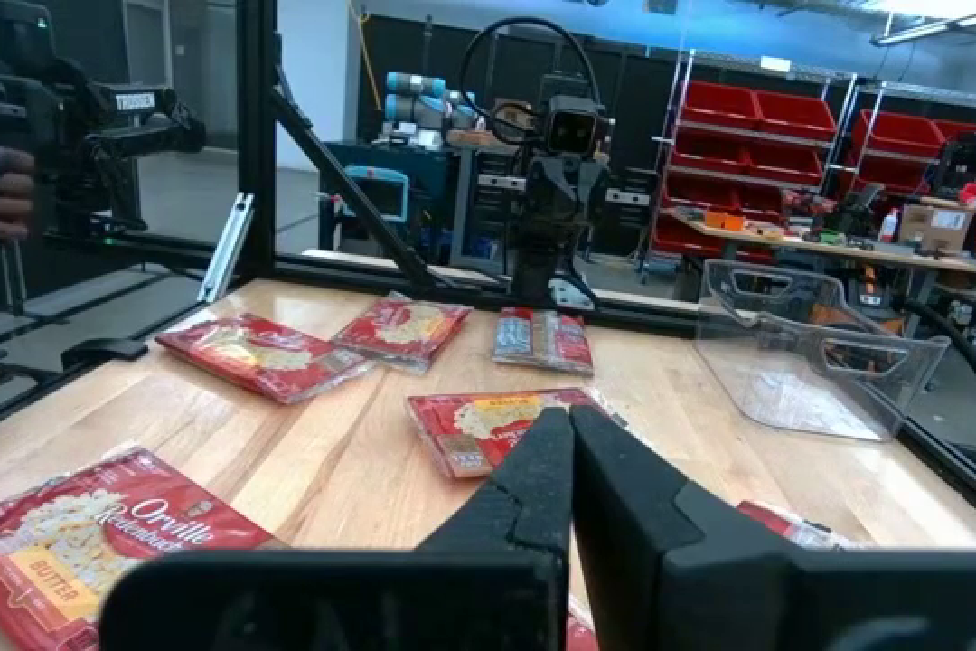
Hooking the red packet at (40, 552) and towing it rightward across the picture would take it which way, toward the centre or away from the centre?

toward the centre

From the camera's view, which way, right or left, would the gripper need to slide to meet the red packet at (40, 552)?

left

